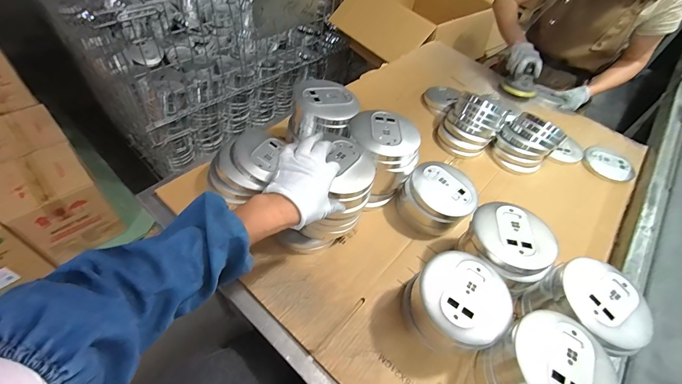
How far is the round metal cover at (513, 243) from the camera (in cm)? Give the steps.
Opposite edges: (474, 211), (553, 263)
True size ≈ 15.7 cm
Size in the image = √((553 − 474)² + (263 − 211)²) = 95 px
Focal length ≈ 320 px
Depth = focal length × true size ÷ size in the image = 320 × 15.7 ÷ 95 = 52.9 cm
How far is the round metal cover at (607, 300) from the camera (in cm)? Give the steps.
Opposite edges: (567, 262), (646, 345)
True size ≈ 16.9 cm
Size in the image = √((646 − 567)² + (345 − 262)²) = 115 px
Depth = focal length × true size ÷ size in the image = 320 × 16.9 ÷ 115 = 47.0 cm
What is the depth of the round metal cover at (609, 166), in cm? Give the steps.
Opposite edges: (584, 151), (635, 176)
True size ≈ 15.1 cm
Size in the image = √((635 − 584)² + (176 − 151)²) = 57 px
Depth = focal length × true size ÷ size in the image = 320 × 15.1 ÷ 57 = 84.8 cm
